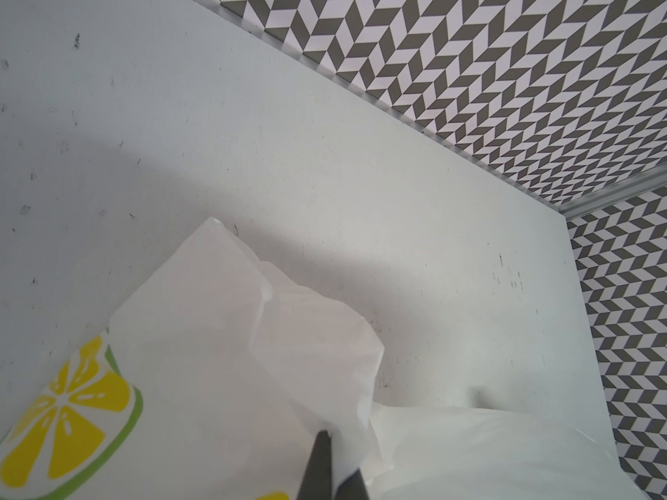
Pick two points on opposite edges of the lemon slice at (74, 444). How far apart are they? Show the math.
True size ≈ 5.2 cm
Endpoints: (30, 406), (100, 466)
Size in the image = √((100 − 30)² + (466 − 406)²) = 92 px
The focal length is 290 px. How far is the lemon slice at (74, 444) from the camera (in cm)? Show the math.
Depth = focal length × true size ÷ size in the image = 290 × 5.2 ÷ 92 = 16.4 cm
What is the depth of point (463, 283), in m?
0.424
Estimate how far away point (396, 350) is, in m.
0.325
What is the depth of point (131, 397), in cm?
19.2
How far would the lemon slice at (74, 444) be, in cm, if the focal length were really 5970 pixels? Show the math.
Depth = focal length × true size ÷ size in the image = 5970 × 5.2 ÷ 92 = 337.4 cm
